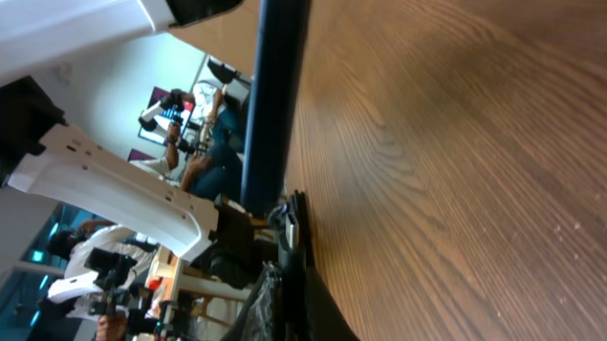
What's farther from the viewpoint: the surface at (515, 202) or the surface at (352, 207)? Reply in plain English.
The farther one is the surface at (352, 207).
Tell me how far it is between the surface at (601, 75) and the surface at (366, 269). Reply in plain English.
0.269 meters
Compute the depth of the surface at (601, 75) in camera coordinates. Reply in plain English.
Somewhere near 0.223 meters.
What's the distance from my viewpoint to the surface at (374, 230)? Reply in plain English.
Estimated at 0.374 meters.
